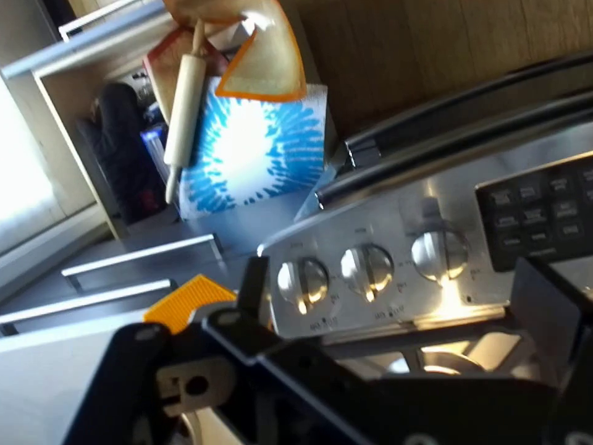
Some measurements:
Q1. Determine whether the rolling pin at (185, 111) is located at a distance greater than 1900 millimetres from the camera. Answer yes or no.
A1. no

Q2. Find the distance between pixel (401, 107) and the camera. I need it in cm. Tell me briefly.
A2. The distance between the lens and pixel (401, 107) is 129.4 centimetres.

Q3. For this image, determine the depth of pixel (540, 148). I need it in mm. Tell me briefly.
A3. Relative to the camera, pixel (540, 148) sits at a depth of 403 millimetres.

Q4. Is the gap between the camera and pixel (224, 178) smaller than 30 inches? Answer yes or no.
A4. no

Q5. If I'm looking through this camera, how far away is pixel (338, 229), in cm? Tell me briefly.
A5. Pixel (338, 229) appears at a camera distance of 46.4 centimetres.

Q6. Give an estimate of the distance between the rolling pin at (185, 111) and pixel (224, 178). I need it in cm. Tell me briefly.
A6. The real-world distance between the rolling pin at (185, 111) and pixel (224, 178) is approximately 19.3 centimetres.

